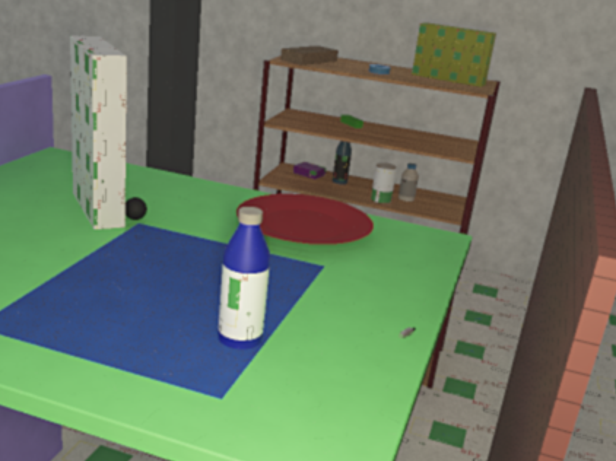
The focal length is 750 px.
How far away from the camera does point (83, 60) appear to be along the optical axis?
1.275 m

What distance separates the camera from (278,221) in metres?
1.449

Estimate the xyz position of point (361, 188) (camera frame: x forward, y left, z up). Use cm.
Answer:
(258.2, -18.1, 14.1)

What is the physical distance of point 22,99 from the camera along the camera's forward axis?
5.284 ft

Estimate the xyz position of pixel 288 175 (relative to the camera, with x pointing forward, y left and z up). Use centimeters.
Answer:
(263.0, 6.9, 19.0)

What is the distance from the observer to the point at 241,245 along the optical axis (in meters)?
0.955

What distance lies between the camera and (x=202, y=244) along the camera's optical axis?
1.313 m

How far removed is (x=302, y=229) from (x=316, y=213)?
0.098 m

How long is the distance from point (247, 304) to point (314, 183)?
5.358 ft

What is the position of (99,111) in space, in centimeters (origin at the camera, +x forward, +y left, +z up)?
(124.9, 34.5, 19.7)

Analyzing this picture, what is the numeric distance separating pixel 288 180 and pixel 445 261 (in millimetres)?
1282

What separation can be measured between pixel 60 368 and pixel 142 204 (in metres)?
0.501

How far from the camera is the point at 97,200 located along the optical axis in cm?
130.4

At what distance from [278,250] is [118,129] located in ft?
1.122

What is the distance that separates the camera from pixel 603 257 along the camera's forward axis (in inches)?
23.43

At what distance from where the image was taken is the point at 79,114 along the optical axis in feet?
4.425

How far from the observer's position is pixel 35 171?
157.3 centimetres

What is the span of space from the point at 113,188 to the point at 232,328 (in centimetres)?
44.8
